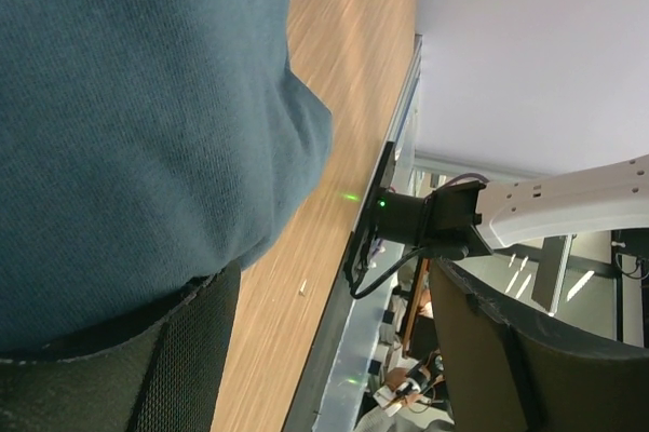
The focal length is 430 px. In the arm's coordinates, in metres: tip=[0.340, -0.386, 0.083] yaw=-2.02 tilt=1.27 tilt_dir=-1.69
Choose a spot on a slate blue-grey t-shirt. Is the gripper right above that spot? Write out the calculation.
Slate blue-grey t-shirt: pixel (164, 138)
Going straight down, the gripper lands at: (167, 223)
Offset right in the picture ≈ -0.038 m
Offset up in the picture ≈ 0.056 m
Picture right, in the arm's axes = (cos(yaw), sin(yaw)) = (cos(-2.02), sin(-2.02)) = (-0.434, -0.901)
Picture up, in the arm's axes = (-sin(yaw), cos(yaw)) = (0.901, -0.434)
Move = offset right × picture right + offset up × picture up = -0.038 × (-0.434, -0.901) + 0.056 × (0.901, -0.434) = (0.067, 0.010) m
Target = tip + move = (0.340, -0.386) + (0.067, 0.010) = (0.407, -0.376) m
Distance to move = √(0.067² + 0.010²) = 0.068 m
Lined up (within 0.02 m)? 0.068 ≥ 0.02, so no
